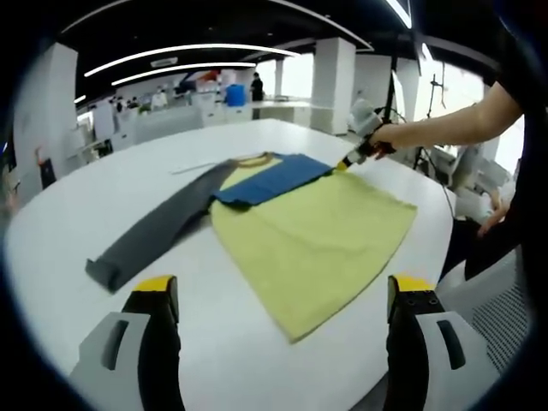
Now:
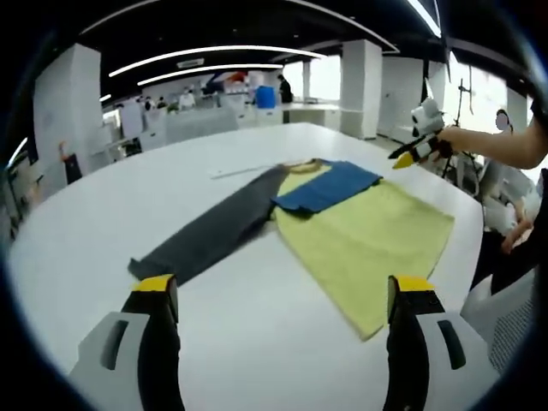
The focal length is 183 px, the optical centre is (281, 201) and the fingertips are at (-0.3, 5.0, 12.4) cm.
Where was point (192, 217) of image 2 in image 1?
[143, 214]
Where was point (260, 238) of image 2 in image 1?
[197, 233]
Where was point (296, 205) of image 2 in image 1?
[233, 198]
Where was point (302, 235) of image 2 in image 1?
[235, 229]
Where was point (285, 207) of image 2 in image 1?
[224, 201]
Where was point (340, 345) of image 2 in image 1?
[269, 345]
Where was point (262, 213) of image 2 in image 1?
[201, 207]
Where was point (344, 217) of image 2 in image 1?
[286, 210]
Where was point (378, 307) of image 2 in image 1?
[312, 307]
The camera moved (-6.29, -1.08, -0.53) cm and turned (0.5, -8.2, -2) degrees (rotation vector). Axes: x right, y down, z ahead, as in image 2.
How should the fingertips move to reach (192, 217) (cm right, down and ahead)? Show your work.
Match in image 1: (143, 214)
Lens distortion: too large to triangulate
Estimated depth ≈ 32.7 cm
Right of the camera ≈ -17.5 cm
Down from the camera ≈ 3.0 cm
Offset = (right, down, depth) - fingertips = (-17.5, 3.0, 32.7) - (-0.3, 5.0, 12.4) = (-17.2, -2.0, 20.3) cm
Between the fingers? no
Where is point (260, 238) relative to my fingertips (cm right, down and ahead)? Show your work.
Match in image 1: (197, 233)
Lens distortion: too large to triangulate
Estimated depth ≈ 28.4 cm
Right of the camera = (x - centre x) × depth / focal length = (260 - 281) × 28.4 / 183 = -3.3 cm
Down from the camera = (y - centre y) × depth / focal length = (238 - 201) × 28.4 / 183 = 5.7 cm
Offset = (right, down, depth) - fingertips = (-3.3, 5.7, 28.4) - (-0.3, 5.0, 12.4) = (-3.0, 0.7, 16.0) cm
Between the fingers? no
